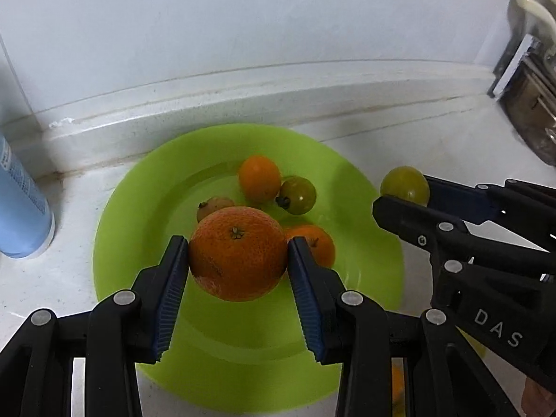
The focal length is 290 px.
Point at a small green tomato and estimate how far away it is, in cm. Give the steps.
Position in the image: (296, 195)
Edge pixels: (279, 189), (315, 203)
Apparent span = sqrt((315 - 279)**2 + (203 - 189)**2) = 39 px
True span ~ 2.9 cm
Distance = focal length * true span / apparent span = 290 * 2.9 / 39 = 21.6 cm
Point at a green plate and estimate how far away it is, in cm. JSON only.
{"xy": [241, 368], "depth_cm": 14.5}
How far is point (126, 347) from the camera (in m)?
0.061
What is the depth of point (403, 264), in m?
0.183
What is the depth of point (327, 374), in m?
0.140
